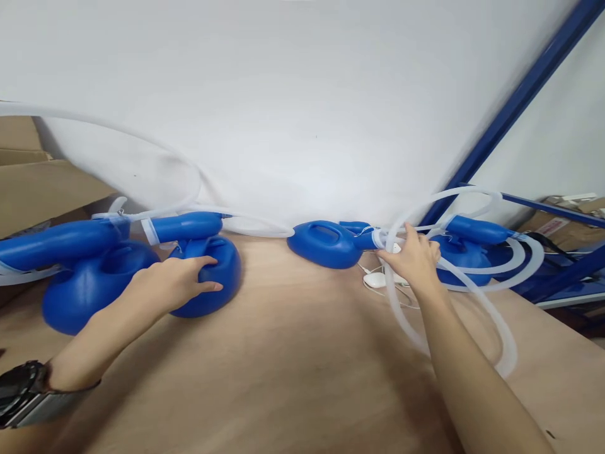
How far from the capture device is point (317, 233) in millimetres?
494

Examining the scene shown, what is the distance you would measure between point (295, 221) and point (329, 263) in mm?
258

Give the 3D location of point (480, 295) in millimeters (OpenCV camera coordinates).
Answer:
(374, 192, 424)

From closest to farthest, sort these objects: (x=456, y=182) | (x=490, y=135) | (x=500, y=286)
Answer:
(x=500, y=286) < (x=490, y=135) < (x=456, y=182)

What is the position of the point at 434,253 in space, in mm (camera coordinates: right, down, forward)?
(244, 64, 367)

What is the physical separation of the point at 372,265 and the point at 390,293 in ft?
0.479

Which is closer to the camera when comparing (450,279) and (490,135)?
(450,279)

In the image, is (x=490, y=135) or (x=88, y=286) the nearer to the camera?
(x=88, y=286)

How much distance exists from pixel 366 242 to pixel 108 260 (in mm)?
492

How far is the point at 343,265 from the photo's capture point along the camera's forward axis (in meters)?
0.495

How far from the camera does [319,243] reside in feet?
1.618

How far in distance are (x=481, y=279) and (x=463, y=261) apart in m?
0.061

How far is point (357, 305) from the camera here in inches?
15.96

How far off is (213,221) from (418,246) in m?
0.387

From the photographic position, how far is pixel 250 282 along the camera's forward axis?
16.80 inches

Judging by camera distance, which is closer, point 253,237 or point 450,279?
point 450,279

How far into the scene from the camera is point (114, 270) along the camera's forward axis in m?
0.312

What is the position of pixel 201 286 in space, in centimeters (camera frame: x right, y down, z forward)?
(-14.9, 11.5, 28.4)

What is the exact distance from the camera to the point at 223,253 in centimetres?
39.2

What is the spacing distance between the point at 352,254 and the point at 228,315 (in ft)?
1.029

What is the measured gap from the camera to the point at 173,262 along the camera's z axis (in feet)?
0.864

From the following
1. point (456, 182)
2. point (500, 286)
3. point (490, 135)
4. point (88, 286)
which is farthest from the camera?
point (456, 182)

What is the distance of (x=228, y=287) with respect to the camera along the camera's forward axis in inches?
14.73
